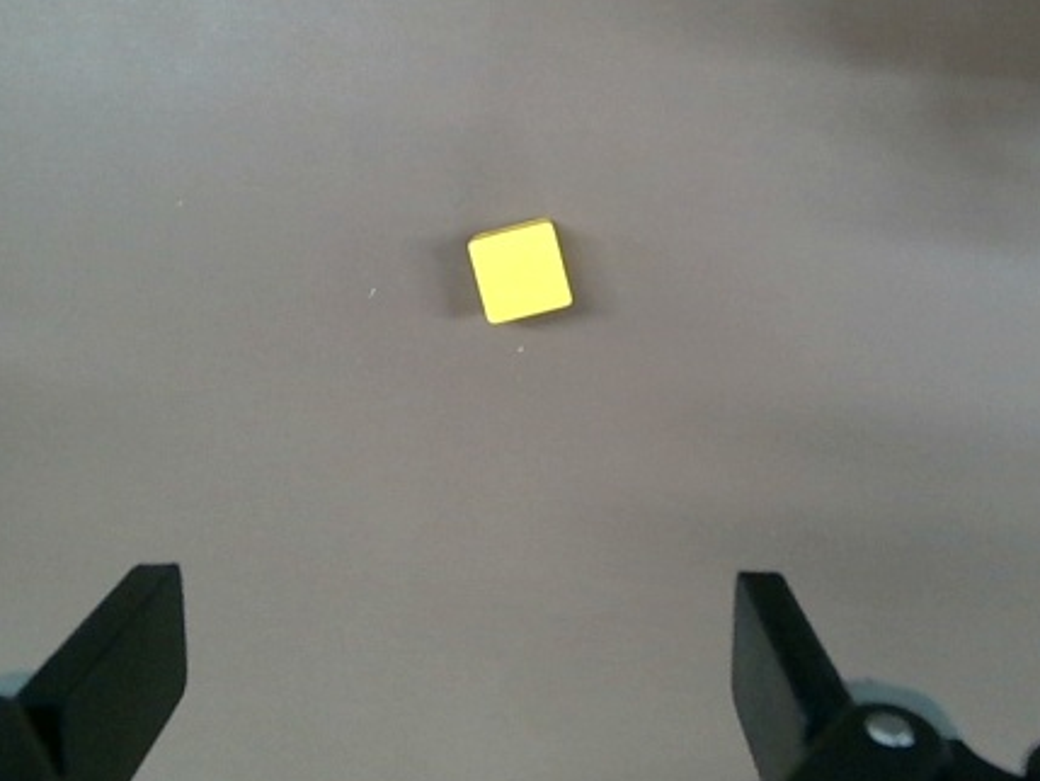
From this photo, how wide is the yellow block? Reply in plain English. Best guess: 48 millimeters.
